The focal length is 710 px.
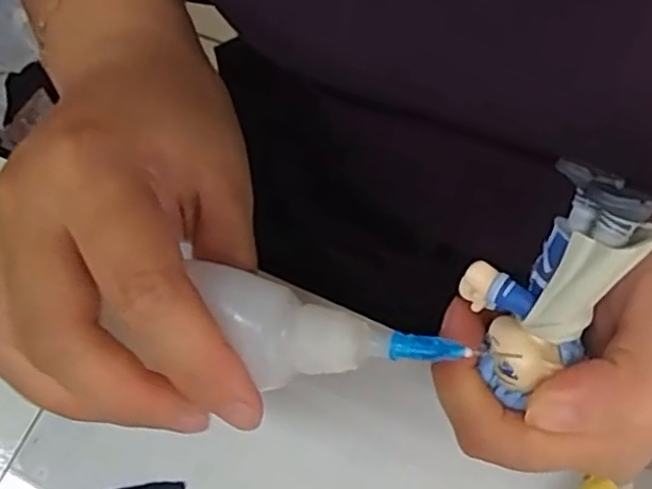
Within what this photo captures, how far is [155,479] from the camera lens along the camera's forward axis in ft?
0.895

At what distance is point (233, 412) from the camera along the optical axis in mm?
166

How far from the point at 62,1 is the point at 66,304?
12.9cm

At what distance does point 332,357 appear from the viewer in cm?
16.7

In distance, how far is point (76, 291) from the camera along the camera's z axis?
0.166 m

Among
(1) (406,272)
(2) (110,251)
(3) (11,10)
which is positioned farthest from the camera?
(3) (11,10)

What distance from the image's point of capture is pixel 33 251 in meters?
0.168

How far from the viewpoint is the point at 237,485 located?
273mm

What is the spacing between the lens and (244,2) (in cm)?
26.8

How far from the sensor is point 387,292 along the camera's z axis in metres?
0.347

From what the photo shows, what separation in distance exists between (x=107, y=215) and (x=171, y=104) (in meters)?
0.043

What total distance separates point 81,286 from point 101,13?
113mm

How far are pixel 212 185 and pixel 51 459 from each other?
15.2 centimetres

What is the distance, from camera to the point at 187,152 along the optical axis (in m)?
0.189

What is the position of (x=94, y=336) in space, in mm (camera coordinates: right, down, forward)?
(-53, 22, 163)

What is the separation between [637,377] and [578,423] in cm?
1.7

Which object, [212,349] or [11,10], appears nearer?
[212,349]

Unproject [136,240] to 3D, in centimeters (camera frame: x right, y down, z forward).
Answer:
(-4.2, 0.0, 15.9)

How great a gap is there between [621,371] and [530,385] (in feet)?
0.075

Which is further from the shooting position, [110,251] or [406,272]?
[406,272]

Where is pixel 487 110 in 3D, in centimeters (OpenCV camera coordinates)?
(6.9, -5.5, 30.8)

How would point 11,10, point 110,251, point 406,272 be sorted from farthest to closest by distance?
point 11,10, point 406,272, point 110,251

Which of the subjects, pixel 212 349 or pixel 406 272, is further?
pixel 406 272
